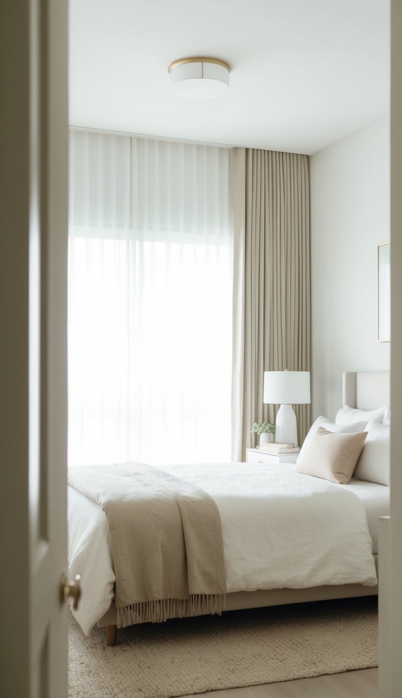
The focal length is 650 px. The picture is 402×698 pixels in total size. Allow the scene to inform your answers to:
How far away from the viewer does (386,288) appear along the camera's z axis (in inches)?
187

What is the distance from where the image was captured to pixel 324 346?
561cm

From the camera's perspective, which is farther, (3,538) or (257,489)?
(257,489)

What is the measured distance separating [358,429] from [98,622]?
2117mm

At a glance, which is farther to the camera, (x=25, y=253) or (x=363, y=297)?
(x=363, y=297)

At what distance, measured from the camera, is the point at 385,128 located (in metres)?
4.77

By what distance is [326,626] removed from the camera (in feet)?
10.1

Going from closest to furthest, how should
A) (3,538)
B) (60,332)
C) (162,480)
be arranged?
1. (3,538)
2. (60,332)
3. (162,480)

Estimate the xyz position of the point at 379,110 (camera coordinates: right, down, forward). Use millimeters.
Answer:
(1298, -1734, 4703)

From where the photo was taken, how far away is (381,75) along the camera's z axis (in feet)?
13.5

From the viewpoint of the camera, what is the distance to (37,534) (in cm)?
76

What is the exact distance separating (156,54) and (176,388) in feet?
8.54

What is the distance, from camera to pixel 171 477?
346 cm

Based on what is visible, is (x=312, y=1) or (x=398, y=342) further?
(x=312, y=1)

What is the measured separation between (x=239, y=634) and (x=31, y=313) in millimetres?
2680

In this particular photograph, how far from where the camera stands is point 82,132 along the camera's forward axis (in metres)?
5.20

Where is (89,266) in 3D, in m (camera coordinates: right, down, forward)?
(-0.90, -0.66, 5.18)

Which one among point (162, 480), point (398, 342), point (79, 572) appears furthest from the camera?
point (162, 480)

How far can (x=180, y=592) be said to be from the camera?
2846mm

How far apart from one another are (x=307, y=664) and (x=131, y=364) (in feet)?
9.97

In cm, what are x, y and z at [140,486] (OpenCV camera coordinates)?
(-30, 68, 321)

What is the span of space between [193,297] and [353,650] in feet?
10.9

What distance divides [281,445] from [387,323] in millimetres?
1252
